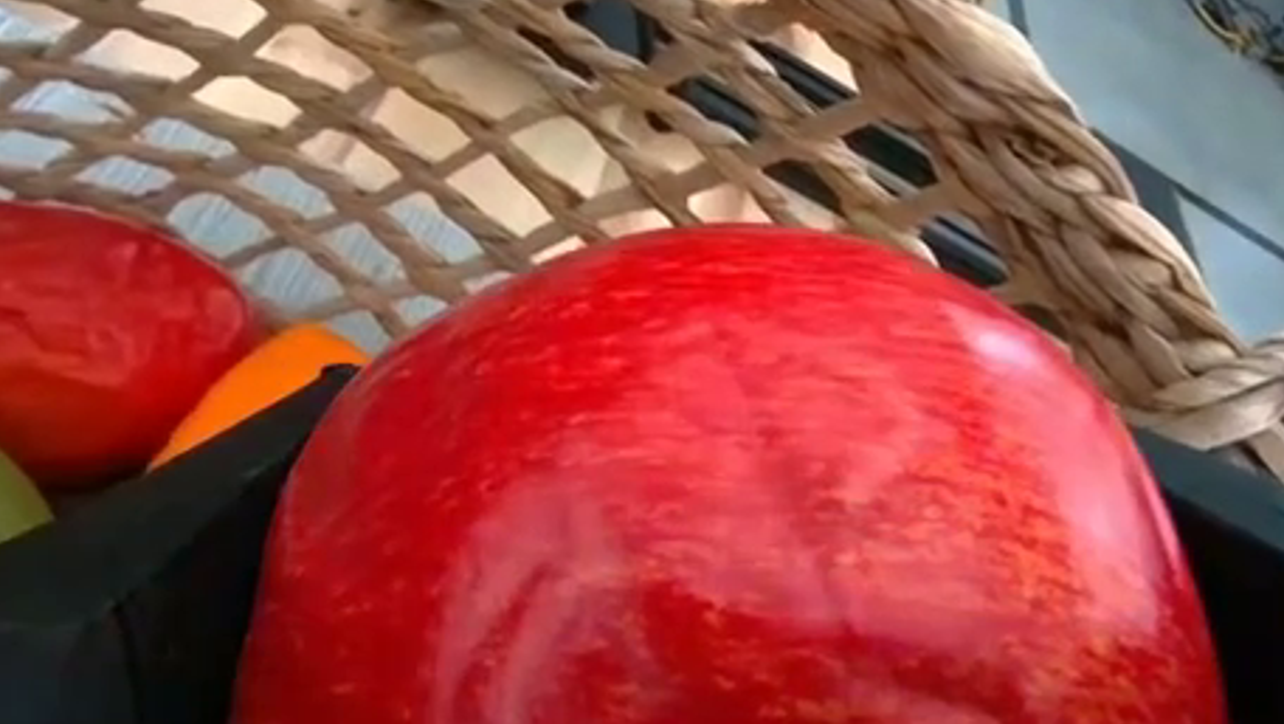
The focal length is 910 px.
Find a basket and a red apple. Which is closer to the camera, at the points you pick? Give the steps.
Basket: pixel (263, 4), depth ≈ 19.2 cm
Red apple: pixel (725, 502), depth ≈ 6.0 cm
Depths: 6.0 < 19.2
Closer to the camera: red apple
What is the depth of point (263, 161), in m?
0.23
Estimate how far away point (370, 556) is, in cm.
6.4
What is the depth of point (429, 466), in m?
0.07
